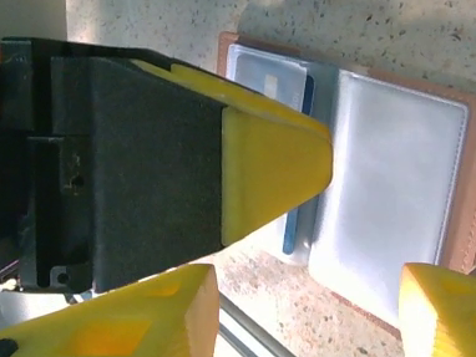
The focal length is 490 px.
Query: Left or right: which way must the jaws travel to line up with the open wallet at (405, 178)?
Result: Should be right.
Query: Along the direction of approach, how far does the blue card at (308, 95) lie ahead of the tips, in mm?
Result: Approximately 123 millimeters.
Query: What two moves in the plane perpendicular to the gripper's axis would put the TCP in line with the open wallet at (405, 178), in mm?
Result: It's 37 millimeters right and 32 millimeters down in the gripper's frame.
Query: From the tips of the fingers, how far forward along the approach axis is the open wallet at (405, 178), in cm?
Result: The open wallet at (405, 178): 8.4 centimeters.
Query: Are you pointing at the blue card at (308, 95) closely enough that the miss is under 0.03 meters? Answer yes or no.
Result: Yes
